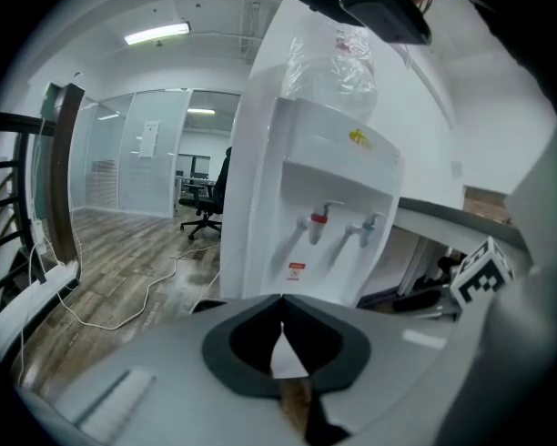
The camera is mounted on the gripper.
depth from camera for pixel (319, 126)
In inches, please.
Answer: Around 7.0 in.
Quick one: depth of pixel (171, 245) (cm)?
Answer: Maybe 114.3 cm.
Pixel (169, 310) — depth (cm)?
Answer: I'd estimate 53.7 cm.
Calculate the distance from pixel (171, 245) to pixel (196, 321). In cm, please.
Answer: 148.9 cm or so.
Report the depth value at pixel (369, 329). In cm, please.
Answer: Close to 5.1 cm.
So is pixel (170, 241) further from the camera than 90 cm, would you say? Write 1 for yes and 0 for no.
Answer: 1
